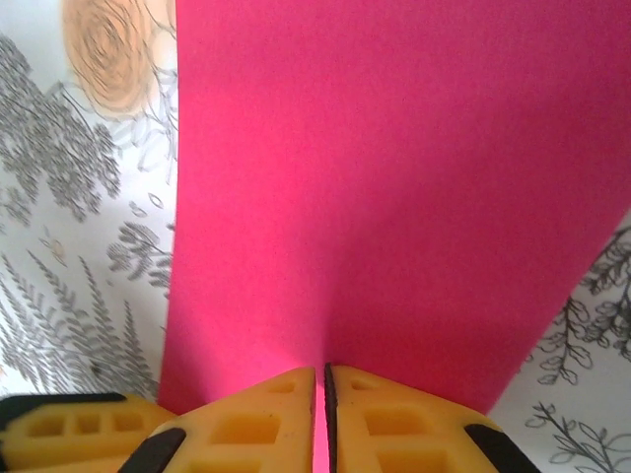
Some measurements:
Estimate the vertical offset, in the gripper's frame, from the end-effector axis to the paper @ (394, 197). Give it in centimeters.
4.5 cm up.
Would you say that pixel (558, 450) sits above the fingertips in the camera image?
No.
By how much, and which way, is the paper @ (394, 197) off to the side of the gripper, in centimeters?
1.5 cm right.
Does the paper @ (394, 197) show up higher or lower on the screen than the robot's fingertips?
Higher.
